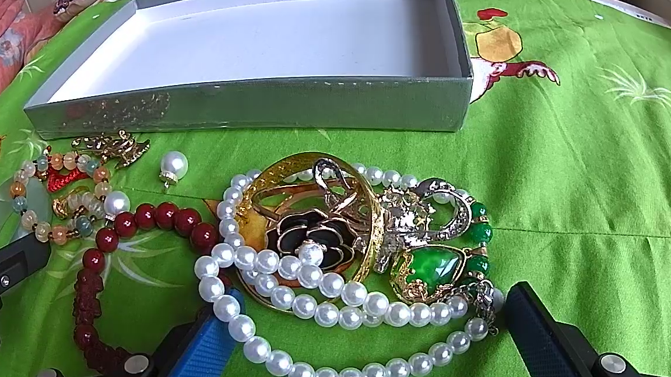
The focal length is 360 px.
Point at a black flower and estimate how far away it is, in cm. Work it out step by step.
Position in the image: (298, 228)
Edge pixels: (277, 224), (354, 251)
Size in pixels = √((354 - 277)² + (251 - 224)²) = 82 px
Real size ≈ 2.6 cm
Distance from the camera = focal length · real size / size in pixels = 360 · 2.6 / 82 = 11.4 cm
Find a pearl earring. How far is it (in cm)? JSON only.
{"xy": [175, 165], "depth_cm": 14.6}
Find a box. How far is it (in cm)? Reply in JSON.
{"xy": [362, 46], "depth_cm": 21.5}
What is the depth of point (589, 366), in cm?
6.8
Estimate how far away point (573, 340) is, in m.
0.077
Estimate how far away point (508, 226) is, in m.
0.135
